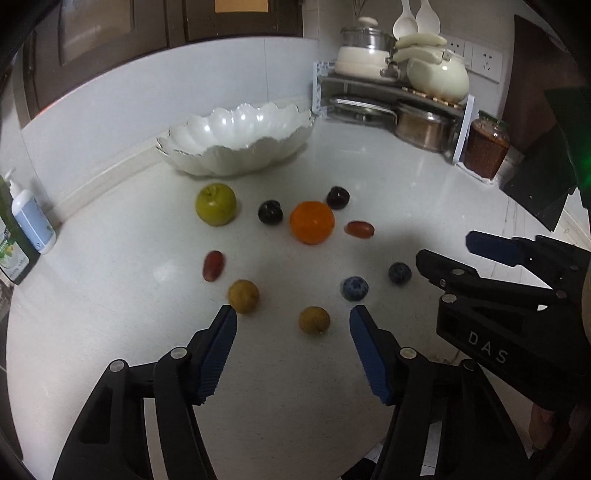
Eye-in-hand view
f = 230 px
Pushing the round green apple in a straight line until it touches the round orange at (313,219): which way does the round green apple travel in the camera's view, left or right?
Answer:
right
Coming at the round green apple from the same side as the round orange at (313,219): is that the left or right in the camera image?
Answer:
right
